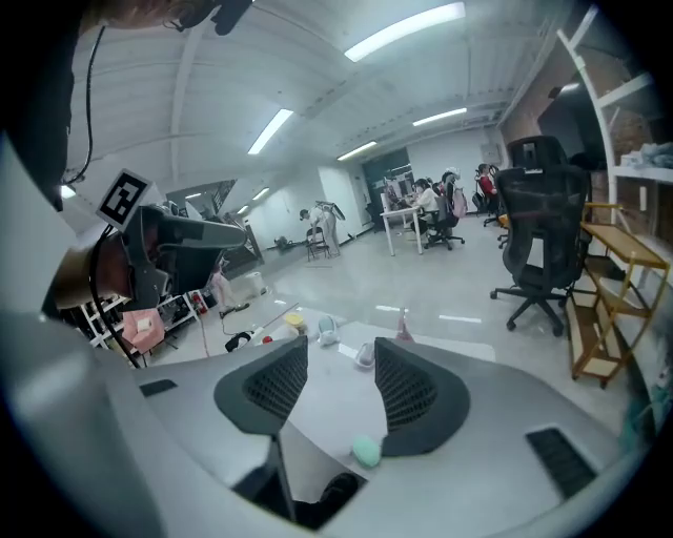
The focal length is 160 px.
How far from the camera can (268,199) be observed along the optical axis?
5.204 m

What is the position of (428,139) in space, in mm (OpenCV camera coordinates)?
(2536, -3553, 3517)

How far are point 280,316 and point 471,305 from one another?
1997mm

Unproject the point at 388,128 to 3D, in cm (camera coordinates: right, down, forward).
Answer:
(116.0, -322.4, 305.0)

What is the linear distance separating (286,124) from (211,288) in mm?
3624

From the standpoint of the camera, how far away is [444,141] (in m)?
3.307

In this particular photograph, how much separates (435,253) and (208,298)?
4331 mm

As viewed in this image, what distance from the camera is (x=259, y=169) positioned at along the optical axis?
3709 mm

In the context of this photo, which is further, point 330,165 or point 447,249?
point 330,165

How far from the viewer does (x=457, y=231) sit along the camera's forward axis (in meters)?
2.875

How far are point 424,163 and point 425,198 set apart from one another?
276.9 cm

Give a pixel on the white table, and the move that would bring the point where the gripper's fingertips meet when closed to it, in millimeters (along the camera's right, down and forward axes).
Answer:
(330, 405), offset (-23, 389, 286)

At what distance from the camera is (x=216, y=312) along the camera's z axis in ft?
7.909

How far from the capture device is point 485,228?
2.556 metres

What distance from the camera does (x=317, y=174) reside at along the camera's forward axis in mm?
4003

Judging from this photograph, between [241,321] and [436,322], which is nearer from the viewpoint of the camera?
[436,322]

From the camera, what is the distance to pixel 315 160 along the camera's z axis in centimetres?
387.5
